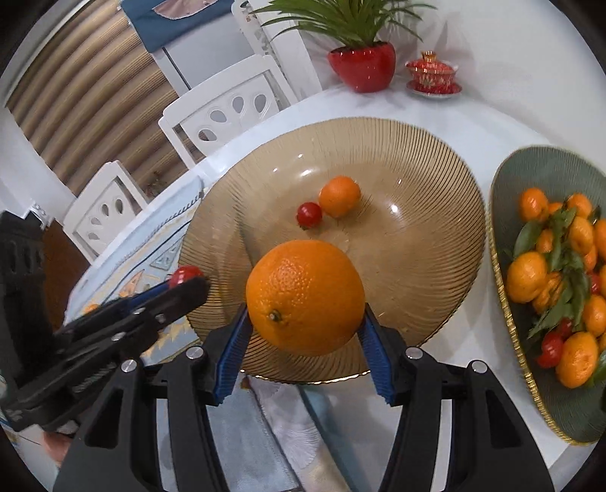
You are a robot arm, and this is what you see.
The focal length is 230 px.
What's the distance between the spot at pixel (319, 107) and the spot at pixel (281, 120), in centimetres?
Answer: 9 cm.
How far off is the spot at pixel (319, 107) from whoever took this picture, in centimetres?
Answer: 45 cm.
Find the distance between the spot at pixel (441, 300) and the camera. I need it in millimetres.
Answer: 136 mm.
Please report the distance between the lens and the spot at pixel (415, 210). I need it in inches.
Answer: 8 in.
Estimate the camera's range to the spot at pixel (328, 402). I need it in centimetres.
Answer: 15 cm.
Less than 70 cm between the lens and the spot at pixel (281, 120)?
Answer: Yep.
